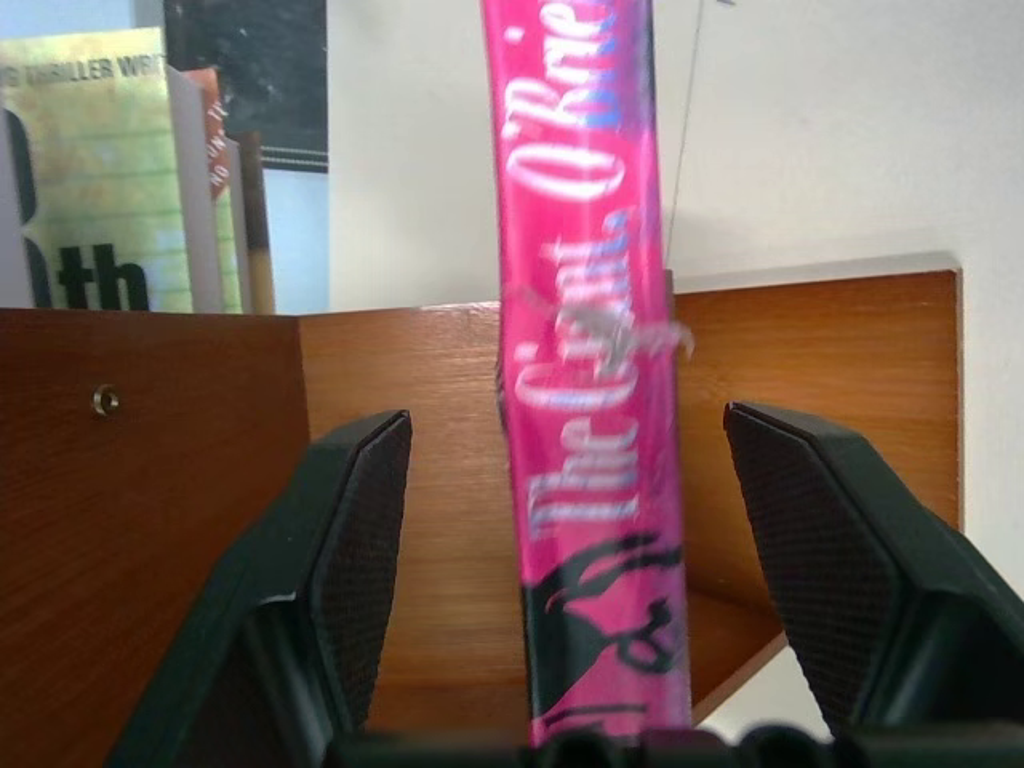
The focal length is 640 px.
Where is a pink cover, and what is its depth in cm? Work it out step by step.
Location: (588, 335)
Edge pixels: (500, 372), (672, 364)
Apparent span = √((672 − 500)² + (372 − 364)²) = 172 px
Physical span ≈ 2.6 cm
Distance = focal length × physical span / apparent span = 640 × 2.6 / 172 = 9.7 cm
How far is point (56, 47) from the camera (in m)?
0.191
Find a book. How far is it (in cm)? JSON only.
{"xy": [87, 96], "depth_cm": 19.2}
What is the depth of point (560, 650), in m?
0.091
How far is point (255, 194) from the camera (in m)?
0.243
